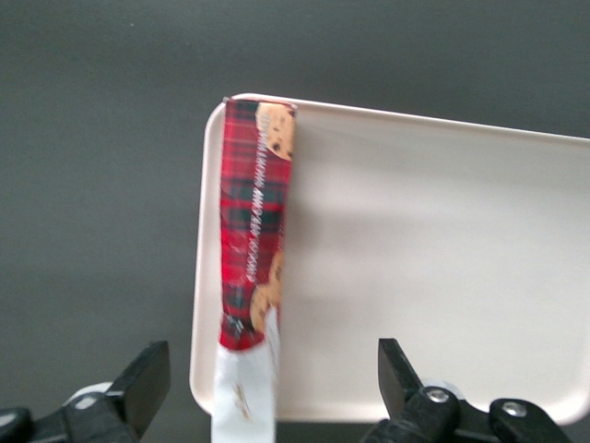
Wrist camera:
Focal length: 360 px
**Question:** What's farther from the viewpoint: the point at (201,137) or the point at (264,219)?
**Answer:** The point at (201,137).

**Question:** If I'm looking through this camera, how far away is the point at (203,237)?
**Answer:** 10.1 inches.

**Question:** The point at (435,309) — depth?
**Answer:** 11.0 inches.

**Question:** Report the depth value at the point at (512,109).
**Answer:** 10.4 inches.

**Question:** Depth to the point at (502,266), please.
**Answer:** 11.0 inches.

